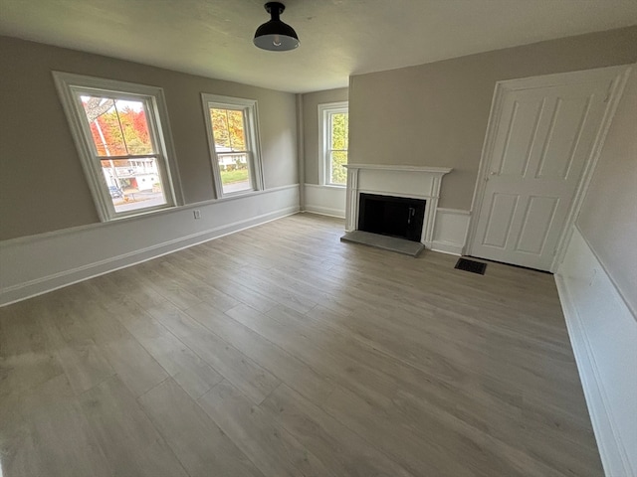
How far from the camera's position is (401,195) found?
3703mm

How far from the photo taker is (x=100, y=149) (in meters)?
2.90

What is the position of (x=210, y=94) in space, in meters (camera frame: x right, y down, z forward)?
(-1.58, -2.11, 3.72)

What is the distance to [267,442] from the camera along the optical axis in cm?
133

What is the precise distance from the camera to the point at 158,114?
328 centimetres

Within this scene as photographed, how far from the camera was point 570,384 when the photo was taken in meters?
1.65

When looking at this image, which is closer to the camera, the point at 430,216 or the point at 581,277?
the point at 581,277

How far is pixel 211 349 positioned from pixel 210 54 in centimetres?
296

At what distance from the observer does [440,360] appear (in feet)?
6.00

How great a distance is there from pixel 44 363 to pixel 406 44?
404cm

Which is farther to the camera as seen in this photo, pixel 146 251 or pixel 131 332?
pixel 146 251

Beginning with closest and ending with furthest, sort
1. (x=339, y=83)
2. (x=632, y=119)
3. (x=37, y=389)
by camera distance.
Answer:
(x=37, y=389), (x=632, y=119), (x=339, y=83)

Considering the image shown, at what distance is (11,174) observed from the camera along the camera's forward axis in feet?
7.79

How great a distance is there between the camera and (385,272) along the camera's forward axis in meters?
3.04

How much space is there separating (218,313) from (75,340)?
1.08 m

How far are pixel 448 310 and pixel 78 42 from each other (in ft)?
14.0

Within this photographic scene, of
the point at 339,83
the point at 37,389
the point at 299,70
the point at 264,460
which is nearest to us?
the point at 264,460

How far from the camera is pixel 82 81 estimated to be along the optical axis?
2625 mm

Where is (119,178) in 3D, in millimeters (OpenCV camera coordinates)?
(-2459, -746, 3141)

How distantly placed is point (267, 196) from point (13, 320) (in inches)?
140

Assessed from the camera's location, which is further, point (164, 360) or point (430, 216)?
point (430, 216)

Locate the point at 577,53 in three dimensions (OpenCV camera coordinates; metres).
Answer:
(2.39, -1.71, 2.34)

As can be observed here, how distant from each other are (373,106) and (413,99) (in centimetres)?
55
